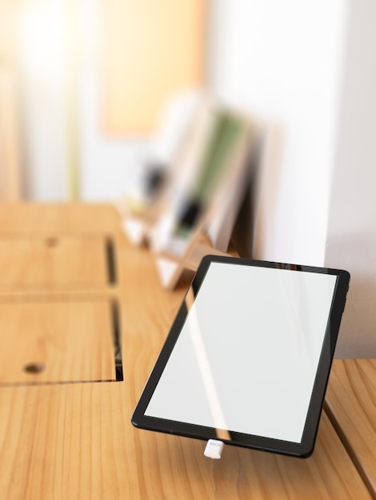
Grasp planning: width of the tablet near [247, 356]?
16.8 cm
